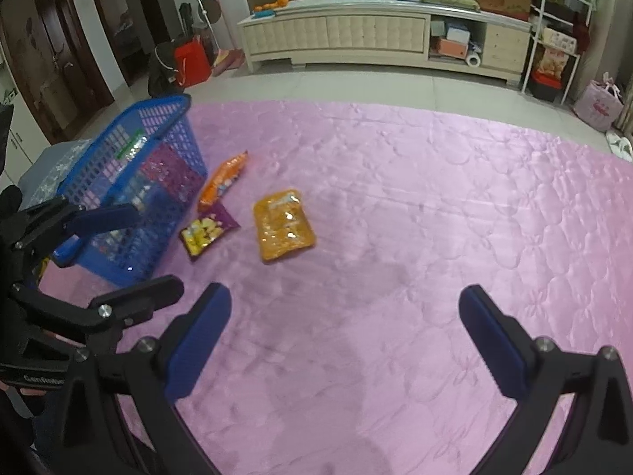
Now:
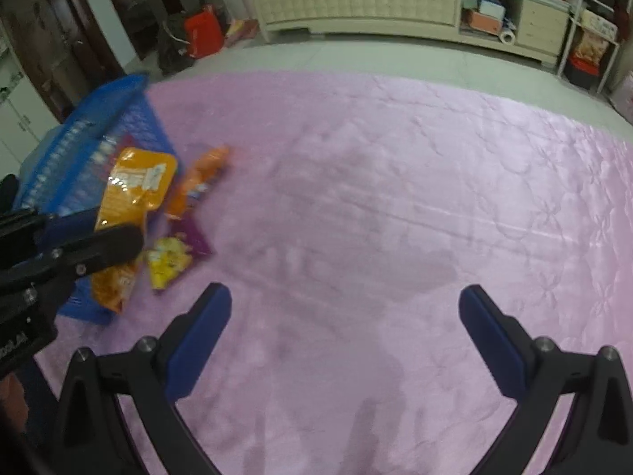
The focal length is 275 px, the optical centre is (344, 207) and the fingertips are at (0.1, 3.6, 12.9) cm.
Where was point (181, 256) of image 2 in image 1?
[213, 229]
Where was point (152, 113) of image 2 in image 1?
[189, 127]
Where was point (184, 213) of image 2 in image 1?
[214, 201]
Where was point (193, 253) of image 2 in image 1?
[225, 227]
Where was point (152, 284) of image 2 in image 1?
[189, 252]
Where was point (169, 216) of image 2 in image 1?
[203, 202]
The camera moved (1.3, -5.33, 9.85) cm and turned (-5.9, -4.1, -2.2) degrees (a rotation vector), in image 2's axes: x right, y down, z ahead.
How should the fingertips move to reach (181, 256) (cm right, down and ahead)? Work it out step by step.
Same point in image 1: (213, 229)
Lens distortion: too large to triangulate
Depth ~ 21.1 cm
Right of the camera ~ -14.5 cm
Down from the camera ~ 4.4 cm
From the fingertips = (right, down, depth) - fingertips = (-14.5, 4.4, 21.1) - (0.1, 3.6, 12.9) = (-14.6, 0.8, 8.2) cm
Would closing now pinch that exact spot? no
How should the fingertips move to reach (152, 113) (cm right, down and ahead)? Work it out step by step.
Same point in image 1: (189, 127)
Lens distortion: too large to triangulate
Depth ~ 20.6 cm
Right of the camera ~ -18.6 cm
Down from the camera ~ -9.0 cm
From the fingertips = (right, down, depth) - fingertips = (-18.6, -9.0, 20.6) - (0.1, 3.6, 12.9) = (-18.7, -12.6, 7.7) cm
Would closing now pinch that exact spot? no
